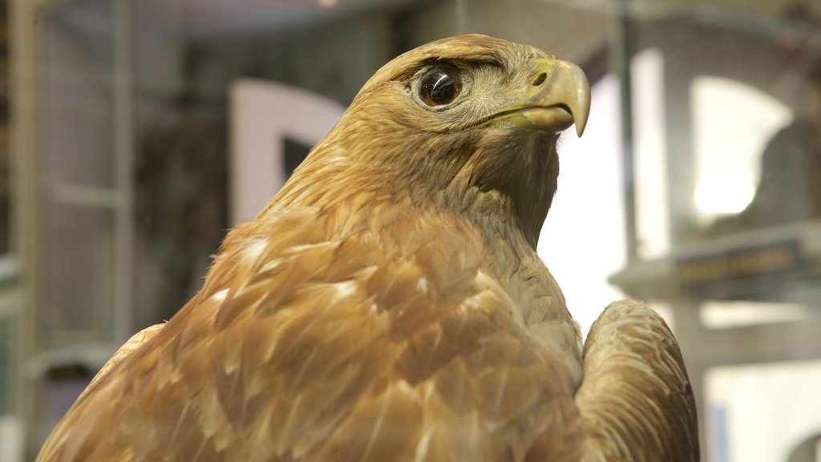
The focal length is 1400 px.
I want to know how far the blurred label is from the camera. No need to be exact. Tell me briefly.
Maybe 2.2 m.

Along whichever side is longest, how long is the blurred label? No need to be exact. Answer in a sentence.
It comes to about 0.2 m.

